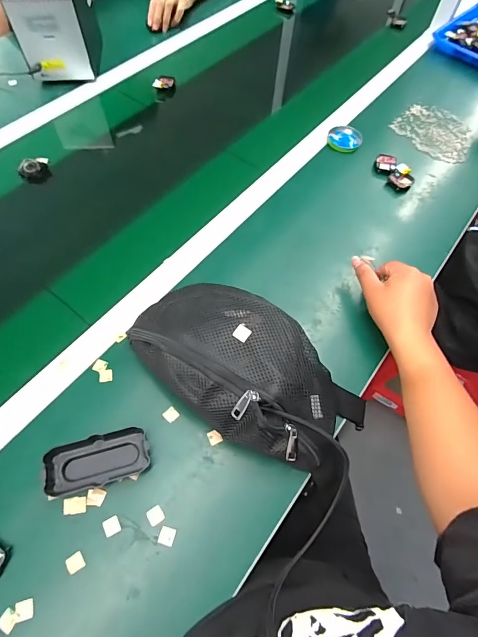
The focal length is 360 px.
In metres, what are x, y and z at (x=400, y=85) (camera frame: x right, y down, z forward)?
(0.367, -0.529, 0.819)

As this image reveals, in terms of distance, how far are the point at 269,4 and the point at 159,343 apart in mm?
1041

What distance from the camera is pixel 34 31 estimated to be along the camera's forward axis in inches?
26.91

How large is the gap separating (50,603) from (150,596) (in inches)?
3.87

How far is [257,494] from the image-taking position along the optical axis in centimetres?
41.2

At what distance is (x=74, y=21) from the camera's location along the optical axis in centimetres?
67.4

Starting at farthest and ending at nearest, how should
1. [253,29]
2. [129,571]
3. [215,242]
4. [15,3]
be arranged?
[253,29] > [15,3] > [215,242] > [129,571]

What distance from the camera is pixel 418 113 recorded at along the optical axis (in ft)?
2.517

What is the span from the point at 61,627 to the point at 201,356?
0.963 ft

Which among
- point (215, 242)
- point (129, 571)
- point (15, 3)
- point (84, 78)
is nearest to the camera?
point (129, 571)

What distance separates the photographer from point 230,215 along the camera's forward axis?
0.600 m

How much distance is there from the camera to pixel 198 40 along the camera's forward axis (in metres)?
0.867

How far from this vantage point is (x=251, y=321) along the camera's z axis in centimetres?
40.7

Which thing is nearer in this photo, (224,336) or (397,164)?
(224,336)

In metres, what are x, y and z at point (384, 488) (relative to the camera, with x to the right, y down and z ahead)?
(0.428, 0.500, 1.063)

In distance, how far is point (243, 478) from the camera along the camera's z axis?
419mm

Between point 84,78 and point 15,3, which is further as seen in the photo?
point 84,78

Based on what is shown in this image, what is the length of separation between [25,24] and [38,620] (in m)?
0.919

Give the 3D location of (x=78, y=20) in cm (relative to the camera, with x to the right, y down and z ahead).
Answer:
(-29.9, -55.5, 67.2)

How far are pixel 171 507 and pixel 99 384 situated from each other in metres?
0.173

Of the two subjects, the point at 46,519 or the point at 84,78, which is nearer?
the point at 46,519

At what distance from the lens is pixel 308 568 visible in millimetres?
436

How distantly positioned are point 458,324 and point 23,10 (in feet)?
3.384
